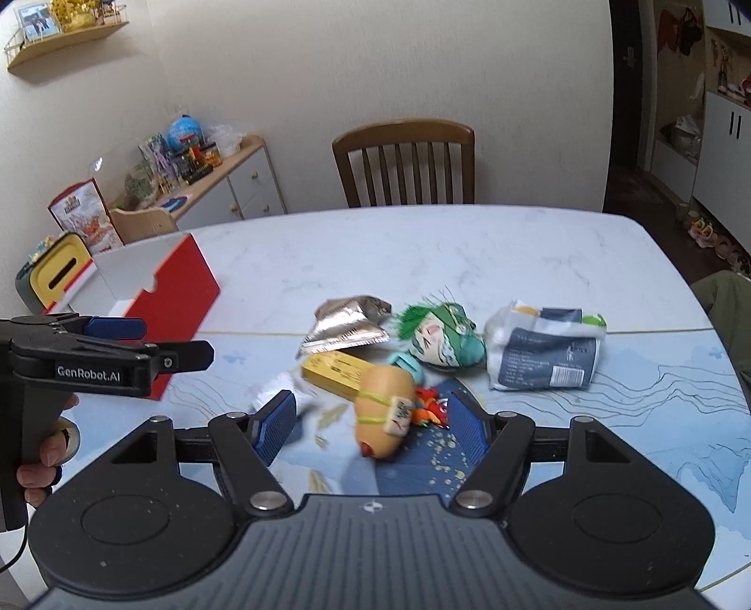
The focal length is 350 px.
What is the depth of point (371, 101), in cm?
102.8
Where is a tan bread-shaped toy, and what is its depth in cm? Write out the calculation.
Position in the image: (384, 403)
Opposite edges: (378, 458), (388, 365)
Apparent size = √((388 − 378)² + (458 − 365)²) = 94 px
Physical size ≈ 7.5 cm
Distance = focal length × physical size ÷ apparent size = 350 × 7.5 ÷ 94 = 27.9 cm
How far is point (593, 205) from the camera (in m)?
1.129
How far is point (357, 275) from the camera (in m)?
0.474
